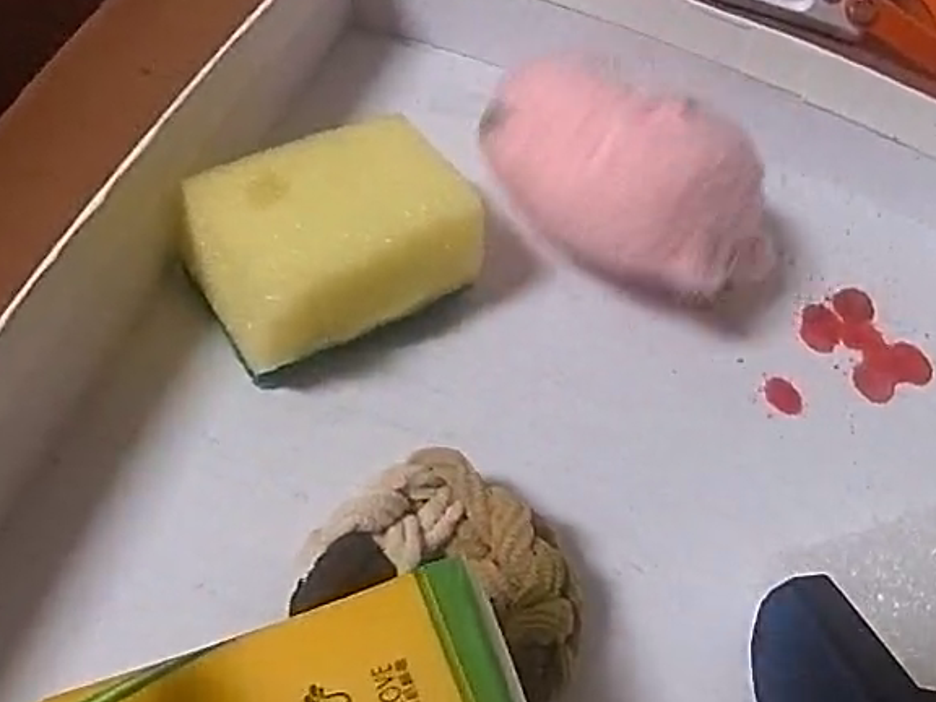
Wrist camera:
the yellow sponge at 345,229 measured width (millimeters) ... 62
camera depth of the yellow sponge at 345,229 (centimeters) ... 21
